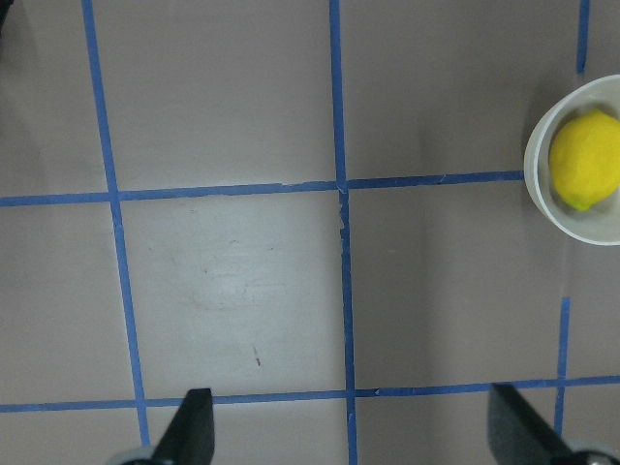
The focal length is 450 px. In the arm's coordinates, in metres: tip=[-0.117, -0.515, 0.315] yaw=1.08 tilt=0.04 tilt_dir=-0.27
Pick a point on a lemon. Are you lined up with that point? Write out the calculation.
Lemon: pixel (584, 155)
Where the gripper would land: (324, 243)
Error right in the picture ~ 0.237 m
Error up in the picture ~ 0.088 m
Picture right, in the arm's axes = (cos(yaw), sin(yaw)) = (cos(1.08), sin(1.08)) = (0.471, 0.882)
Picture up, in the arm's axes = (-sin(yaw), cos(yaw)) = (-0.882, 0.471)
Move = error right * picture right + error up * picture up = 0.237 * (0.471, 0.882) + 0.088 * (-0.882, 0.471) = (0.034, 0.250) m
Target = tip + move = (-0.117, -0.515) + (0.034, 0.250) = (-0.083, -0.265) m
Distance to move = sqrt(0.034**2 + 0.250**2) = 0.252 m
Lined up (within 0.02 m)? 0.252 >= 0.02, so no
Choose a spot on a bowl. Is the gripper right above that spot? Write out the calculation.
Bowl: pixel (597, 225)
Where the gripper would land: (324, 243)
Error right in the picture ~ 0.269 m
Error up in the picture ~ 0.019 m
Picture right, in the arm's axes = (cos(yaw), sin(yaw)) = (cos(1.08), sin(1.08)) = (0.471, 0.882)
Picture up, in the arm's axes = (-sin(yaw), cos(yaw)) = (-0.882, 0.471)
Move = error right * picture right + error up * picture up = 0.269 * (0.471, 0.882) + 0.019 * (-0.882, 0.471) = (0.110, 0.246) m
Target = tip + move = (-0.117, -0.515) + (0.110, 0.246) = (-0.007, -0.269) m
Distance to move = sqrt(0.110**2 + 0.246**2) = 0.269 m
Lined up (within 0.02 m)? 0.269 >= 0.02, so no
